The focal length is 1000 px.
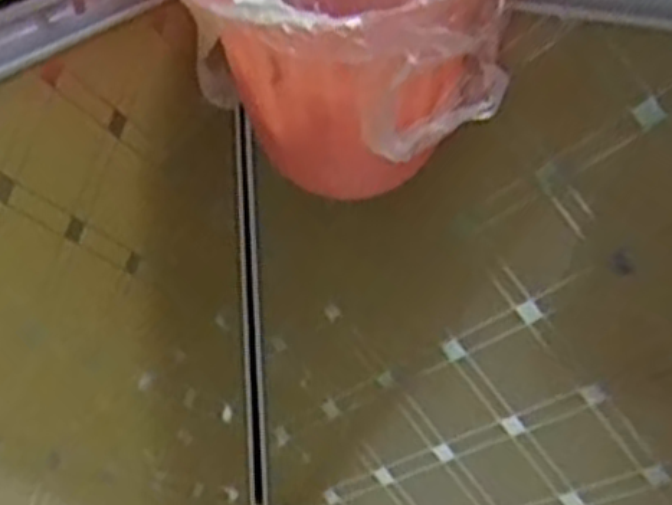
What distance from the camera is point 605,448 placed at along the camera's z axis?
74.7 cm

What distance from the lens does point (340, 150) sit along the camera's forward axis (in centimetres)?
60.8

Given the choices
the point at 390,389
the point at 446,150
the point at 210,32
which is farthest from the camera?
the point at 390,389

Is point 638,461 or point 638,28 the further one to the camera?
point 638,461

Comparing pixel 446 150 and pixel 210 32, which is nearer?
pixel 210 32

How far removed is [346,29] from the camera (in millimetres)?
526

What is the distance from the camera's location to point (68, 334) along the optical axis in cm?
98.2

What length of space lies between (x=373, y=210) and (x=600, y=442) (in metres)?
0.241

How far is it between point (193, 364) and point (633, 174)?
44.2cm

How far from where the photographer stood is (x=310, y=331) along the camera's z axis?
85.0 centimetres

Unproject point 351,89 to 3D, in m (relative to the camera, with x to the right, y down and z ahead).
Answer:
(0.007, -0.088, 0.561)

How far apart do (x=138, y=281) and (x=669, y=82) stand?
1.584 feet

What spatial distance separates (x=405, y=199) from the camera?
30.70 inches

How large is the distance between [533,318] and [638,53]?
202 millimetres

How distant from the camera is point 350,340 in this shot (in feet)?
2.733

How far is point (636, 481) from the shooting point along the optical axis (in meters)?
0.747

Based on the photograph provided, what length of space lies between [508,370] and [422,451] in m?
0.125

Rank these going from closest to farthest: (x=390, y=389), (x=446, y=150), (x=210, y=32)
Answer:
(x=210, y=32)
(x=446, y=150)
(x=390, y=389)

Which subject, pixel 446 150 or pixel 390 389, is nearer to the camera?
pixel 446 150

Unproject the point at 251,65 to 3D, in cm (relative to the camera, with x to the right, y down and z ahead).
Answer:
(-5.0, -10.7, 58.4)

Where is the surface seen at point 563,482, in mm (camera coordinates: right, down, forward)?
(172, 177, 781)

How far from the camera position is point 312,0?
671 mm

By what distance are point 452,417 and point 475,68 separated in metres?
0.325
